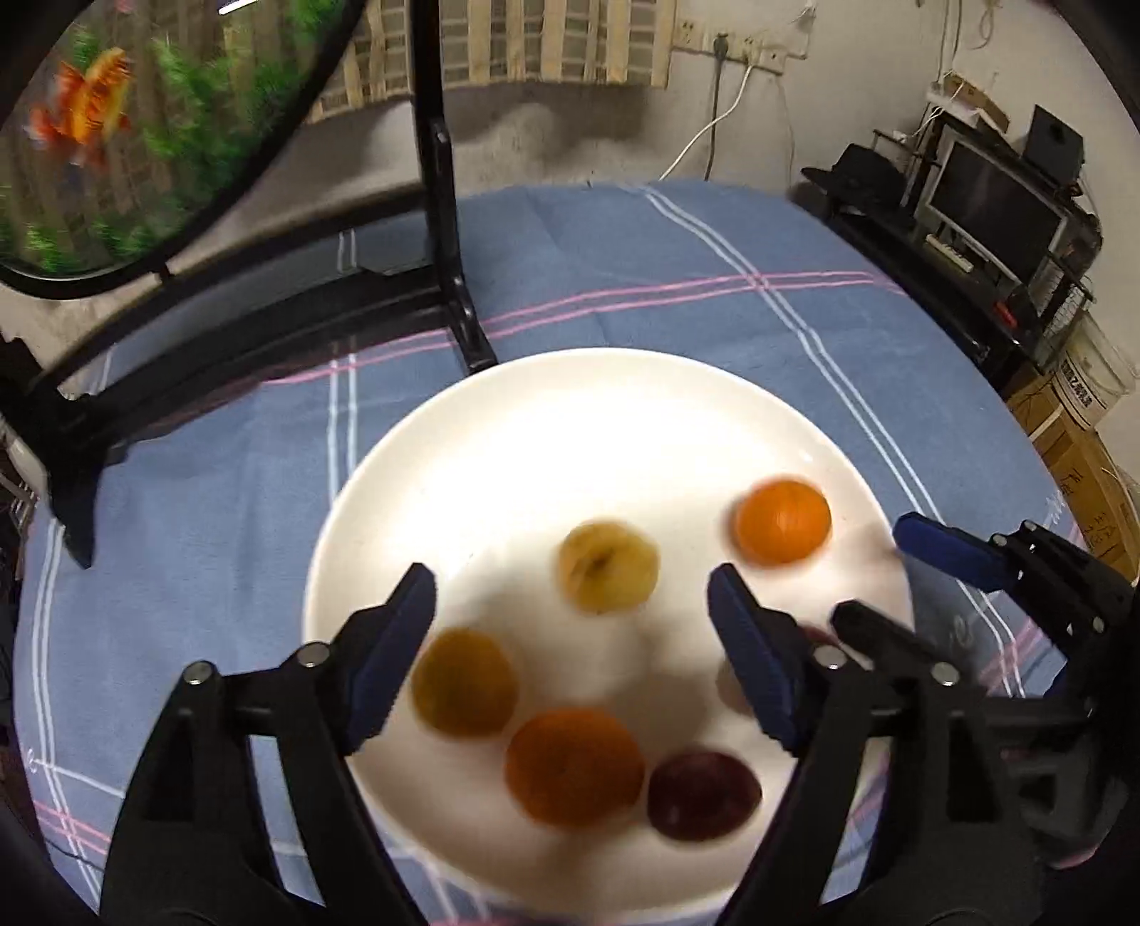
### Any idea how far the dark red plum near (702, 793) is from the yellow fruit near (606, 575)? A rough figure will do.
Approximately 3 in.

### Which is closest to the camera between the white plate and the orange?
That's the orange.

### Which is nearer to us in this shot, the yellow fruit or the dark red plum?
the dark red plum

